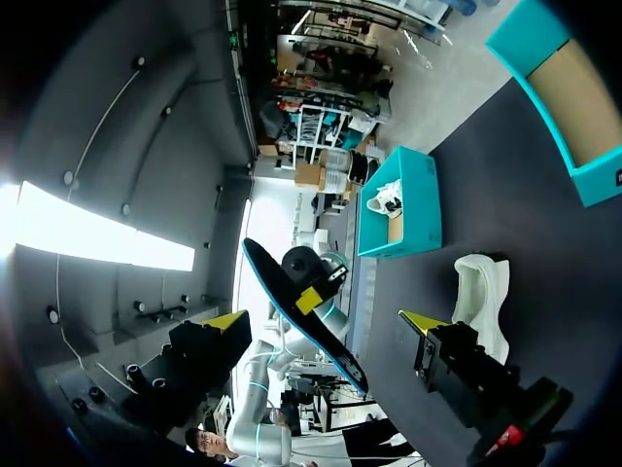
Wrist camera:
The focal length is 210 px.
<question>What distance is there between the insole at pixel (293,303) and the point at (172,139)?</question>
<answer>approx. 357 cm</answer>
<question>Is the insole at pixel (293,303) nearer to the camera than the point at (306,160), or the other way round?</question>
<answer>the insole at pixel (293,303)</answer>
<question>Give the depth of the point at (256,209) relative to the camera.</question>
<answer>approx. 487 cm</answer>
<question>Guess how far the point at (374,311) is from the lens.</question>
<answer>approx. 91 cm</answer>
<question>What's the depth of the point at (244,85) in this frame?</question>
<answer>approx. 278 cm</answer>
<question>Camera distance of the point at (366,150)?</question>
<answer>approx. 271 cm</answer>
<question>Let me know the depth of the point at (172,139).</question>
<answer>approx. 230 cm</answer>
<question>How far into the scene is the point at (276,289), counting from the camera?</question>
<answer>approx. 22 cm</answer>
